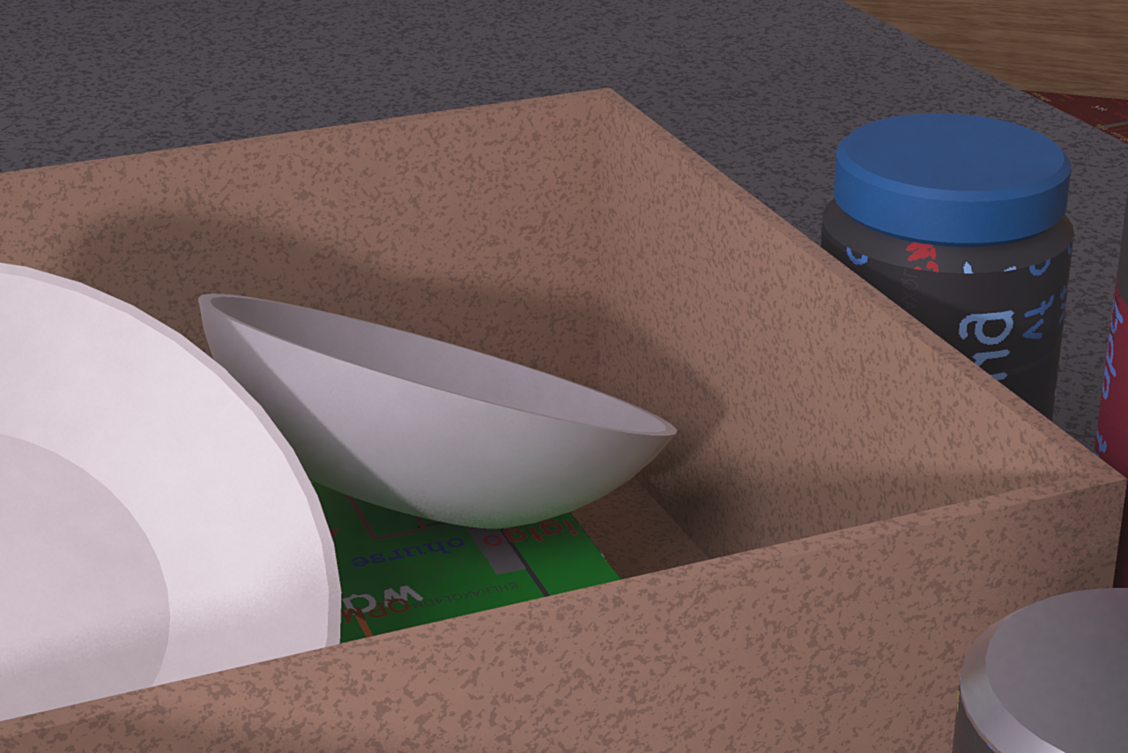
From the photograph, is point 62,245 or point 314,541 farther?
point 62,245

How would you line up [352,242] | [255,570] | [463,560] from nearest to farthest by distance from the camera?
[255,570] → [463,560] → [352,242]

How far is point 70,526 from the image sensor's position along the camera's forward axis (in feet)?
1.56

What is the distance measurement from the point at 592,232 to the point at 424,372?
78mm

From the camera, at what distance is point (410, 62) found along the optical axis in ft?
3.42

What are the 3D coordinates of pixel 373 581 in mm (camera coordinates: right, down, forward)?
(-49, 53, 553)

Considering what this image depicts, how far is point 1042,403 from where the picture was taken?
22.05 inches

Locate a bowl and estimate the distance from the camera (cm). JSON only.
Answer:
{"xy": [425, 425], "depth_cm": 50.5}

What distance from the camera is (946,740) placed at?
0.45 meters

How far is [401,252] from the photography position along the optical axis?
25.17 inches

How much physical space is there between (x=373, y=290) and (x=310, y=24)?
488mm

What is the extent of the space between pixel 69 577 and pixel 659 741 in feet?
0.46

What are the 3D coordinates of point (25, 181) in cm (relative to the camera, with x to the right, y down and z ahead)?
(-14.7, -5.3, 58.5)

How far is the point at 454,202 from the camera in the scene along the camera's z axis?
0.64 m

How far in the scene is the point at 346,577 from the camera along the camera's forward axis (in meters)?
0.56

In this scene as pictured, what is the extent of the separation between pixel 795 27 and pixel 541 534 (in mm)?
577

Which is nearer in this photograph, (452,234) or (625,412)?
(625,412)

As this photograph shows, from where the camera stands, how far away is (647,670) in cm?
40.6
